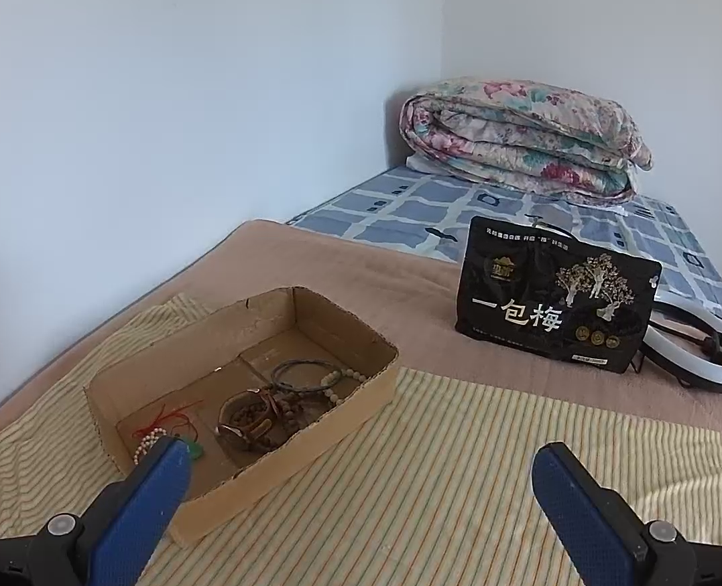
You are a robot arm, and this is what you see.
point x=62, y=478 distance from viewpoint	0.289 m
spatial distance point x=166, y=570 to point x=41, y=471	0.182 m
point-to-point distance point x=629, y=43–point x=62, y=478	1.886 m
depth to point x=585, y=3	1.088 m
